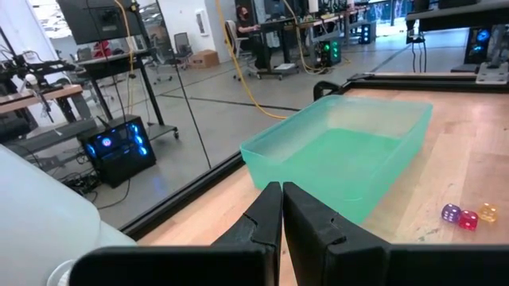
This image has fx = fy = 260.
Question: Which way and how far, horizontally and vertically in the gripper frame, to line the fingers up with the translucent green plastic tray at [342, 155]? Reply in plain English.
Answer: In the gripper's own frame, pointing the fingers straight at the translucent green plastic tray at [342, 155] calls for a shift of 5.1 in right and 4.1 in down.

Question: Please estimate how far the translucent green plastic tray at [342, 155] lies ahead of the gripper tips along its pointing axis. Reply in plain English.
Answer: The remaining forward travel before the fingers are even with the translucent green plastic tray at [342, 155] is 11.6 in.

